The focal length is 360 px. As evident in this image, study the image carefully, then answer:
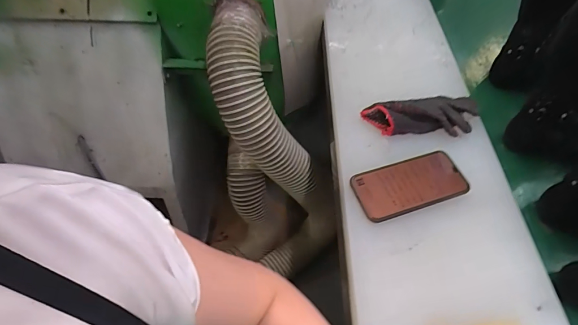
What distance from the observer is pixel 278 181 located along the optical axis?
0.888m

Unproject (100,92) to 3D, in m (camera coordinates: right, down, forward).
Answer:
(-0.463, -0.174, 0.882)

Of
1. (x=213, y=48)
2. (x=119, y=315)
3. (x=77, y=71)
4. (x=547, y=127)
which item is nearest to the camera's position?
(x=119, y=315)

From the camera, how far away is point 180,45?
2.880 ft

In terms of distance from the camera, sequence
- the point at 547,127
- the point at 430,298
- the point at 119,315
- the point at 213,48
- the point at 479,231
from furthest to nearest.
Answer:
1. the point at 213,48
2. the point at 547,127
3. the point at 479,231
4. the point at 430,298
5. the point at 119,315

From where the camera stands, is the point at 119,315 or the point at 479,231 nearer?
the point at 119,315

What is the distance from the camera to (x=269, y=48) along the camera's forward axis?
81.6 cm

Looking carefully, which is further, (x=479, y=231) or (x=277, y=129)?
(x=277, y=129)

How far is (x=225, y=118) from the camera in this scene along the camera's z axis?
2.424 feet

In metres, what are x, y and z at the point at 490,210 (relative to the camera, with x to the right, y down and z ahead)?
(0.288, 0.068, 0.513)

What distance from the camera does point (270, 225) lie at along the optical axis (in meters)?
1.161

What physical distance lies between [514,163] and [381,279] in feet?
1.163

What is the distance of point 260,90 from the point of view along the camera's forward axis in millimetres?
731

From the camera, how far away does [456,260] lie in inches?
17.64

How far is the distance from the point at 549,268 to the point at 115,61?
0.950m

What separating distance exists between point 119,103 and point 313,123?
54.2 cm

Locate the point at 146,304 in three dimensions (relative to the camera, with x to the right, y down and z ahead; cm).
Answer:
(-8.8, 8.8, 22.2)

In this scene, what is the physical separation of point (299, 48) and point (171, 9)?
31.1 centimetres

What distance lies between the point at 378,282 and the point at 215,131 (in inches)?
29.36

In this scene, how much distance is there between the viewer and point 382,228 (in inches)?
18.74

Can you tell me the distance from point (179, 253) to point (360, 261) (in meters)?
0.267

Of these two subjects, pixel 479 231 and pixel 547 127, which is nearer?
pixel 479 231

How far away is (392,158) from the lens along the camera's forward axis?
53.5 centimetres
